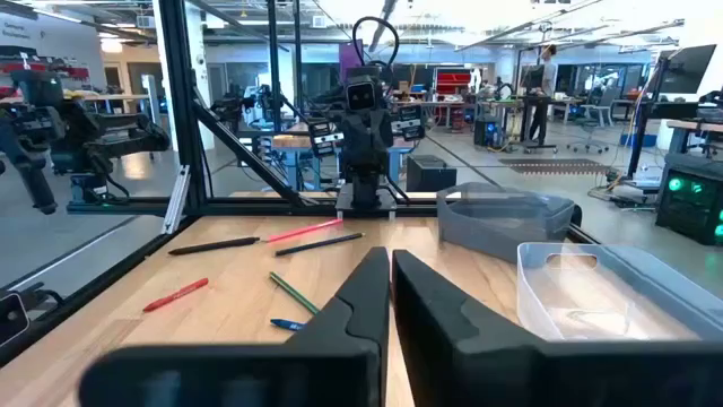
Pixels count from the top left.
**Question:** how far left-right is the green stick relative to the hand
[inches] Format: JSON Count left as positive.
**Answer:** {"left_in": 5.0}

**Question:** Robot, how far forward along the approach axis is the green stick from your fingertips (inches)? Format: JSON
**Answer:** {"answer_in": 13.7}

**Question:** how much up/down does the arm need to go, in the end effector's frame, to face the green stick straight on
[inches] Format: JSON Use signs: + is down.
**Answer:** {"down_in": 8.8}

